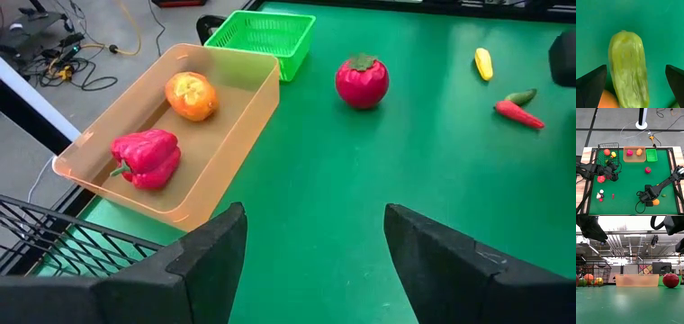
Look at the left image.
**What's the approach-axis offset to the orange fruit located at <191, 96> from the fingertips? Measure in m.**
0.306m in the pointing direction.

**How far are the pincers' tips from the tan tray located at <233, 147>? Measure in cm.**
Estimated at 24.6cm.

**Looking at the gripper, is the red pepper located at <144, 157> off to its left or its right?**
From what I can see, left.

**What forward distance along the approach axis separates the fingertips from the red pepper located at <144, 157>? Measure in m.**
0.217m.

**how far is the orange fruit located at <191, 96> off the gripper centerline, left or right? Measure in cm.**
14.5cm left, roughly.

